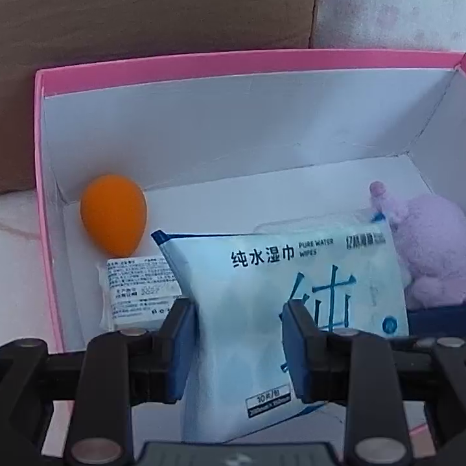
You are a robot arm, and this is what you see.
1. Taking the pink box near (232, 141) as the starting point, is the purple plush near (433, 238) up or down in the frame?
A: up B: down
B: down
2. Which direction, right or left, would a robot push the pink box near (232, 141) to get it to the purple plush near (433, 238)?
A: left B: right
B: right
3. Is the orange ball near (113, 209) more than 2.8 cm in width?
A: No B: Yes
B: Yes
